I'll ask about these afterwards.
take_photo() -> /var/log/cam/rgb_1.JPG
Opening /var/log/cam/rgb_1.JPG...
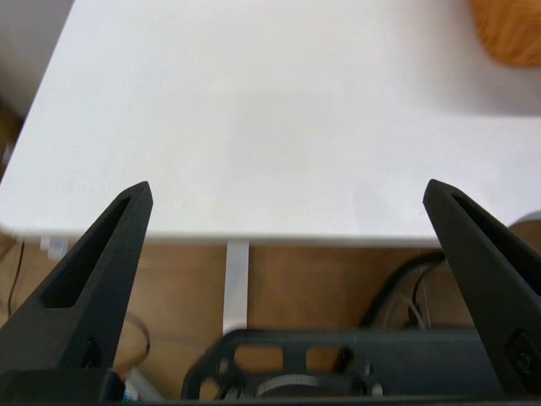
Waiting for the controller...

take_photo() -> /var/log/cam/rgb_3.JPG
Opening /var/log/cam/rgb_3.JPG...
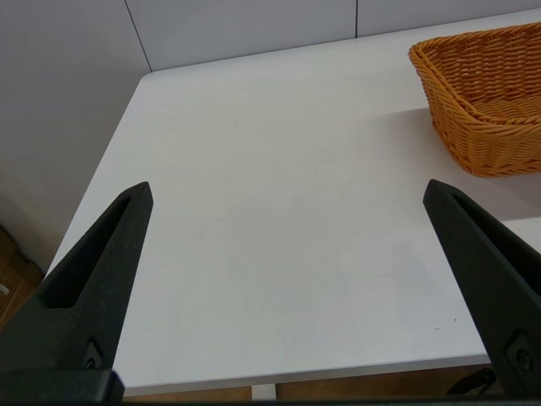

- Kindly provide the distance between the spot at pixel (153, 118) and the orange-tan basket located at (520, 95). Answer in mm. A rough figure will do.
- 508 millimeters.
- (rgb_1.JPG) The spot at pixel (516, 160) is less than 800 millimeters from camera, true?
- Yes.
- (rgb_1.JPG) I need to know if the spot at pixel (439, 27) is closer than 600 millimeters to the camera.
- Yes.
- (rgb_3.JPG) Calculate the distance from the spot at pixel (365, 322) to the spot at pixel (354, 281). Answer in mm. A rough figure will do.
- 39 millimeters.
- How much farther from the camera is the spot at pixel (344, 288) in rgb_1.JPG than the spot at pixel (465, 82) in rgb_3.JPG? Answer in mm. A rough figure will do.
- 546 millimeters.
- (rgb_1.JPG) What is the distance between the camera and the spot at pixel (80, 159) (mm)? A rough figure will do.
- 317 millimeters.
